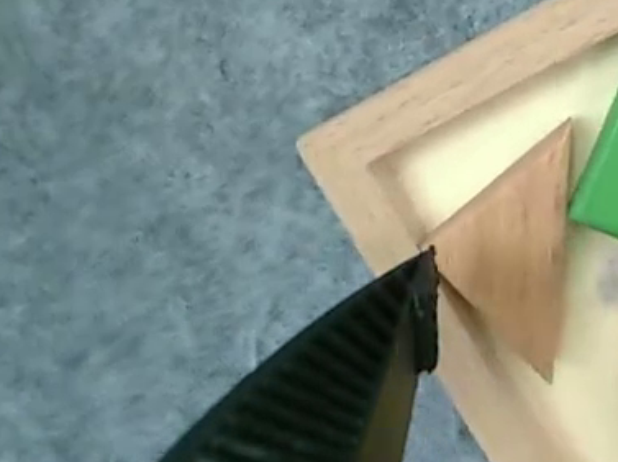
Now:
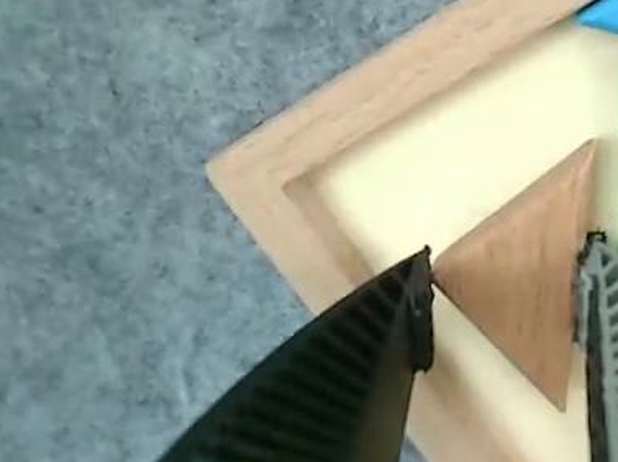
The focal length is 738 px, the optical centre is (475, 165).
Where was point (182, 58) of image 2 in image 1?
[290, 43]
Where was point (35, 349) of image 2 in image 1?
[119, 315]
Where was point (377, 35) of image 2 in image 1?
[470, 31]
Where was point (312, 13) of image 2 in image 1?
[413, 8]
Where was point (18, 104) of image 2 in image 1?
[134, 78]
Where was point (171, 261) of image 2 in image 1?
[257, 236]
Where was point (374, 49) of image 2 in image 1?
[467, 44]
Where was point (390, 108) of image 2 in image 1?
[481, 96]
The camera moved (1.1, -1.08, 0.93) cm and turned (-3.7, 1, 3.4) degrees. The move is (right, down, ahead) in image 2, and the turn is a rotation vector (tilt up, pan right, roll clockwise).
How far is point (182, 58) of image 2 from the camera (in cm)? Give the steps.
Match in image 1: (290, 43)
Lens distortion: small
Without the rotation = (290, 43) rotated by (3.7, -1, -3.4) degrees = (265, 5)
Parallax in x = 265 - 182 = 83 px
Pixels from centre = 265 - 475 = -210 px
Depth = (focal length * move right - pixels from centre * move ahead) / parallax = (738 * 1.1 - (-210) * 0.93) / 83 = (811.8 - (-195.3)) / 83 = 1007.1 / 83 = 12.1 cm
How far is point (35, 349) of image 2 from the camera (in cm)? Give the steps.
Match in image 1: (119, 315)
Lens distortion: small
Without the rotation = (119, 315) rotated by (3.7, -1, -3.4) degrees = (115, 288)
Parallax in x = 115 - 35 = 80 px
Pixels from centre = 115 - 475 = -360 px
Depth = (focal length * move right - pixels from centre * move ahead) / parallax = (738 * 1.1 - (-360) * 0.93) / 80 = (811.8 - (-334.8)) / 80 = 1146.6 / 80 = 14.3 cm
